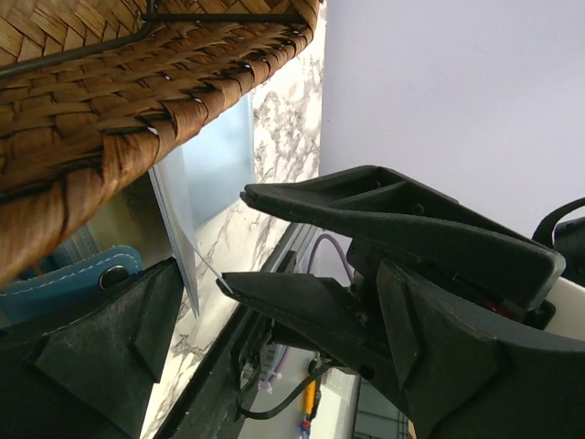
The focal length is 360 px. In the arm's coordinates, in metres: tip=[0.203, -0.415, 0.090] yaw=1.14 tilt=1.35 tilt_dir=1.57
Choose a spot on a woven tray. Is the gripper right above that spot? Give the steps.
Woven tray: pixel (137, 109)
Where the gripper would land: (279, 269)
Gap right in the image ≈ -0.045 m
Gap up in the image ≈ 0.069 m
Image right, in the arm's axes = (cos(yaw), sin(yaw)) = (cos(1.14), sin(1.14)) = (0.418, 0.909)
Image up, in the arm's axes = (-sin(yaw), cos(yaw)) = (-0.909, 0.418)
Move = gap right × image right + gap up × image up = -0.045 × (0.418, 0.909) + 0.069 × (-0.909, 0.418) = (-0.082, -0.012) m
Target = tip + move = (0.203, -0.415) + (-0.082, -0.012) = (0.121, -0.427) m
Distance to move = √((-0.082)² + (-0.012)²) = 0.083 m
Lined up (within 0.02 m)? 0.083 ≥ 0.02, so no
